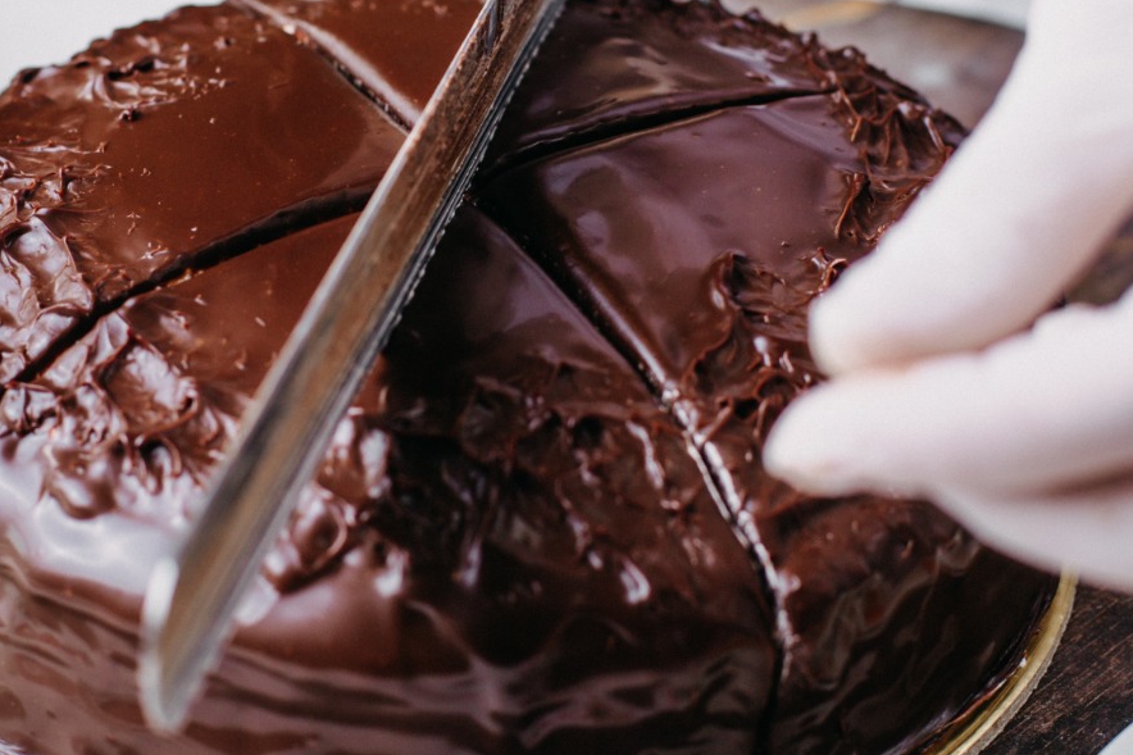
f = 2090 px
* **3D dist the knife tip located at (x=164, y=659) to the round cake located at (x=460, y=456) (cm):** 8.5
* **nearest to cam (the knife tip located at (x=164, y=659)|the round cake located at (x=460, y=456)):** knife tip
